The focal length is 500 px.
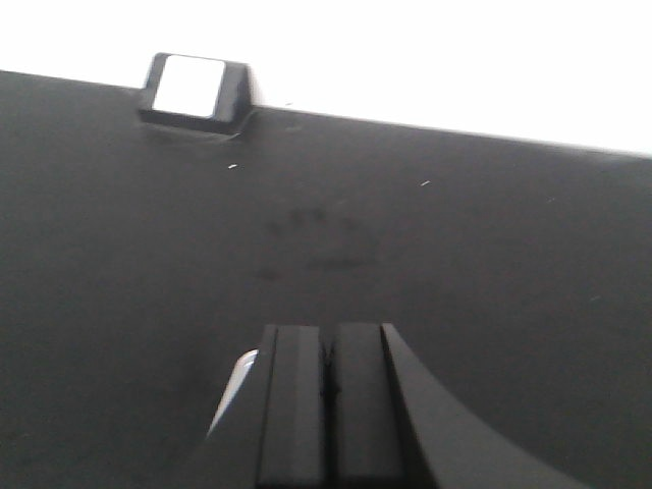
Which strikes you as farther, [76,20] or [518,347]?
[76,20]

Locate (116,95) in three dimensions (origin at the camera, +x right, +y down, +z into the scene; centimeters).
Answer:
(-33.6, -21.6, 81.4)

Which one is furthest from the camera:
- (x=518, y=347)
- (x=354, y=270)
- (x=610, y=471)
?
(x=354, y=270)

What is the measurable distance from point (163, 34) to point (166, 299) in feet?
1.43

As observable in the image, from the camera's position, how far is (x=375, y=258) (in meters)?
0.58

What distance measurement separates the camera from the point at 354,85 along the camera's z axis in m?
0.74

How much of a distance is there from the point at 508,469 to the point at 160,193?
63.1 cm

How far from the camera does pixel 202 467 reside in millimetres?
70

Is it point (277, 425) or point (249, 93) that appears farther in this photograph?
point (249, 93)

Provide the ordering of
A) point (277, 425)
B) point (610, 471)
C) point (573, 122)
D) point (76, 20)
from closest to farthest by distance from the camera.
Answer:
point (277, 425)
point (610, 471)
point (573, 122)
point (76, 20)

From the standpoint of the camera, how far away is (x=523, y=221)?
62.8 cm

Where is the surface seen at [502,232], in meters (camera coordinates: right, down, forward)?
(0.214, 0.004, 0.613)

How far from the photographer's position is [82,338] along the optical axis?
491 mm

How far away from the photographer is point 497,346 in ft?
1.63

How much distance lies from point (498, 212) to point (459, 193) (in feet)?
0.18

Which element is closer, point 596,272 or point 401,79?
point 596,272

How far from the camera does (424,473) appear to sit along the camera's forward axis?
0.226ft

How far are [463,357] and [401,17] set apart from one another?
0.44 metres

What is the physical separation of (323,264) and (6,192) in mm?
420

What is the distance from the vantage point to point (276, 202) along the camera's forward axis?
0.64 m

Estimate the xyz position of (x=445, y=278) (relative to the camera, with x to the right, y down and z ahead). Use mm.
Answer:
(132, 54, 558)

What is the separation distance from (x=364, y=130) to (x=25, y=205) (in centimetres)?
46.3

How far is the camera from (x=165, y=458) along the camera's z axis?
41.1 centimetres
